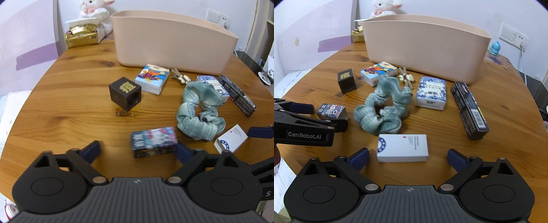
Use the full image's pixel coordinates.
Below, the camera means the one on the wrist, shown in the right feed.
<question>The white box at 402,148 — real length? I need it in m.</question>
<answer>0.059 meters</answer>
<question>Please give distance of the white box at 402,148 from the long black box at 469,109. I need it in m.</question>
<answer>0.112 meters</answer>
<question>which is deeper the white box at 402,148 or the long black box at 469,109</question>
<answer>The long black box</answer>
